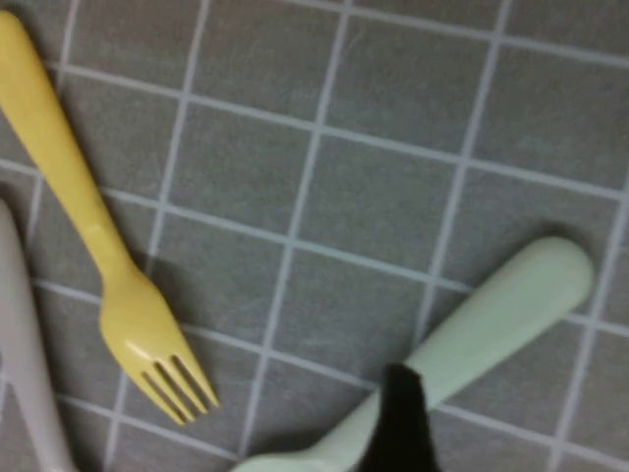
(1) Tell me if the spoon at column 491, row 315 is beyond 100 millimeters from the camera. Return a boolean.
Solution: true
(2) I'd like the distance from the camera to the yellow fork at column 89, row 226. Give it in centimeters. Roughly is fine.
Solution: Roughly 21 centimeters from the viewpoint.
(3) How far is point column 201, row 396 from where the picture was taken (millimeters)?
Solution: About 213 millimeters.
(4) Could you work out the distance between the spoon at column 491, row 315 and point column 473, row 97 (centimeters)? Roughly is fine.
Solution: Straight line: 7 centimeters.
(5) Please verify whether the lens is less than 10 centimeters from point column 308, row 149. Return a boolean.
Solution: false
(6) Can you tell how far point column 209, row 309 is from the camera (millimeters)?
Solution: Roughly 210 millimeters from the viewpoint.
